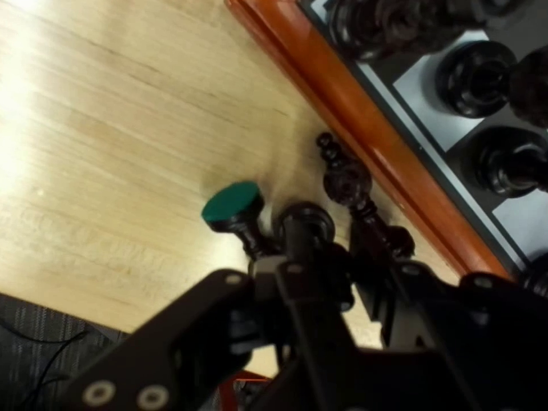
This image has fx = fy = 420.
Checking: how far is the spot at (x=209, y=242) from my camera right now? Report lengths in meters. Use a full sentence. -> The z-distance from the camera to the spot at (x=209, y=242) is 0.206 m.
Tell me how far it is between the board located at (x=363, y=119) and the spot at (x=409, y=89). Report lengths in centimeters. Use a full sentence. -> Measured in 3D, the distance from the board located at (x=363, y=119) to the spot at (x=409, y=89) is 2.1 cm.
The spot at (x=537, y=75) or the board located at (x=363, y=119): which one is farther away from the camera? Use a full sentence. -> Comparing the spot at (x=537, y=75) with the board located at (x=363, y=119), the object at greater depth is the board located at (x=363, y=119).
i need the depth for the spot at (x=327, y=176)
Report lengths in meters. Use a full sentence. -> The spot at (x=327, y=176) has a depth from the camera of 0.186 m.
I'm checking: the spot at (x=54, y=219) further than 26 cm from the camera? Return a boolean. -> false
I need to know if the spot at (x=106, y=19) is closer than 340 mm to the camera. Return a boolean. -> true
